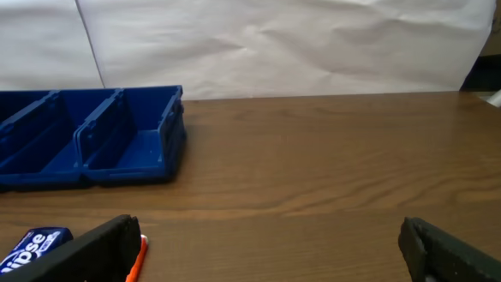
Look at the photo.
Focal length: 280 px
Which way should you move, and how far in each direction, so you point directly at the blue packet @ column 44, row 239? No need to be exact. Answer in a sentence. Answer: You point straight at the blue packet @ column 44, row 239 after moving 22 centimeters to the left and 14 centimeters down.
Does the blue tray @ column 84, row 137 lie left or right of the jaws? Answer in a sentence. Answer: To bring the tool in line with the blue tray @ column 84, row 137, nudge it left.
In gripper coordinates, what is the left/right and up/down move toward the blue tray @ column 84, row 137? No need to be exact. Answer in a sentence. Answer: In the gripper's frame, pointing the fingers straight at the blue tray @ column 84, row 137 calls for a shift of 23 centimeters to the left and 9 centimeters down.
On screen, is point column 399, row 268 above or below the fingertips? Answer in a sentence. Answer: Point column 399, row 268 appears below the fingertips in the photo.
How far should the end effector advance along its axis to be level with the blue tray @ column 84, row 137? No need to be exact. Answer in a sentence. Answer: In the pointing direction, the distance still to close between the jaws and the blue tray @ column 84, row 137 is 21 centimeters.
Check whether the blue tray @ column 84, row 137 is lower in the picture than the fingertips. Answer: No.
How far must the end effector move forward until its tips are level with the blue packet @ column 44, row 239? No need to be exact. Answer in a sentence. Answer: Along the gripper's pointing direction, the blue packet @ column 44, row 239 lies ahead of the fingertips by 11 centimeters.
